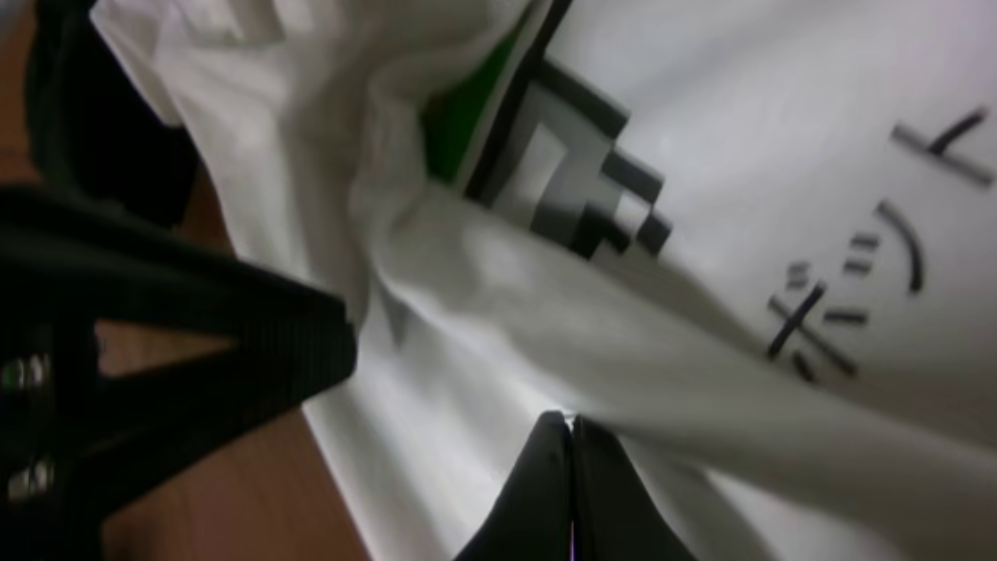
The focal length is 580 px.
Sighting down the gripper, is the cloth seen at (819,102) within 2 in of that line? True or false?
False
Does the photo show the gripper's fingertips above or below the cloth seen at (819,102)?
Below
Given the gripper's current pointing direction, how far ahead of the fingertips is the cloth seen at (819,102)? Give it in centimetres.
About 2.0 cm
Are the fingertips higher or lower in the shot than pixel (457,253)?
Lower
